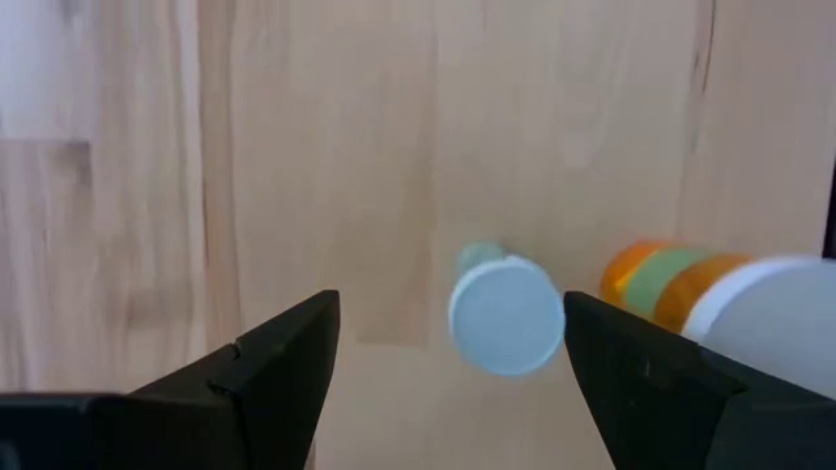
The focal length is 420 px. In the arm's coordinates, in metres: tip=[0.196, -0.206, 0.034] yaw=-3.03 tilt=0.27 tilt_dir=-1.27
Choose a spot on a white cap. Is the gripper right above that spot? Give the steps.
White cap: pixel (506, 302)
Spot straight below the gripper: (459, 311)
Error right in the image ≈ 0.011 m
Error up in the image ≈ 0.005 m
Image right, in the arm's axes = (cos(yaw), sin(yaw)) = (cos(-3.03), sin(-3.03)) = (-0.994, -0.111)
Image up, in the arm's axes = (-sin(yaw), cos(yaw)) = (0.111, -0.994)
Move = error right · image right + error up · image up = 0.011 · (-0.994, -0.111) + 0.005 · (0.111, -0.994) = (-0.010, -0.006) m
Goal = tip + move = (0.196, -0.206) + (-0.010, -0.006) = (0.186, -0.212) m
Distance to move = √((-0.010)² + (-0.006)²) = 0.012 m
Lined up (within 0.02 m)? 0.012 < 0.02, so yes
